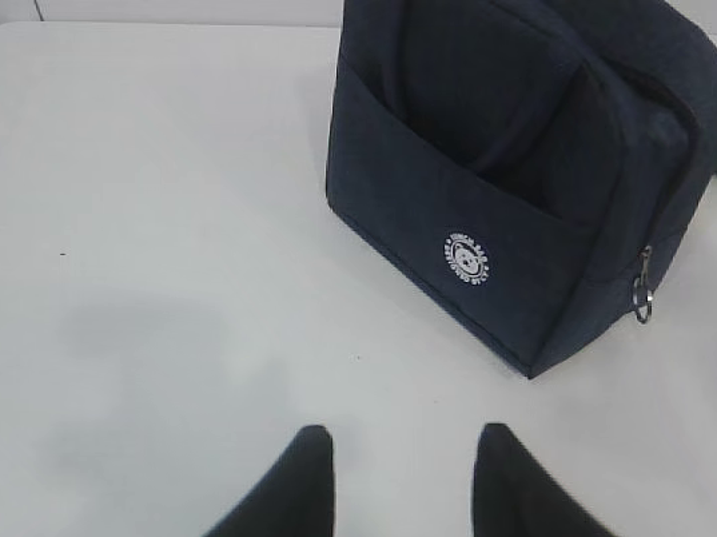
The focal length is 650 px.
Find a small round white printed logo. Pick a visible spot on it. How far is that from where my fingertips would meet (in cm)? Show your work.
Where the fingertips would meet: pixel (403, 472), depth ~ 12.0 cm
Small round white printed logo: pixel (467, 258), depth ~ 38.1 cm
Ahead = object depth - fingertip depth = 38.1 - 12.0 = 26.1 cm
Right of the fingertips ~ 4.2 cm
Down from the fingertips ~ -5.5 cm
Straight-line distance = sqrt(ahead**2 + right**2 + down**2) = sqrt(26.1**2 + 4.2**2 + (-5.5)**2) = 27.0 cm
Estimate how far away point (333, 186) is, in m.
0.477
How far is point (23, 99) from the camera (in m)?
0.552
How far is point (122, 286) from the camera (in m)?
0.434
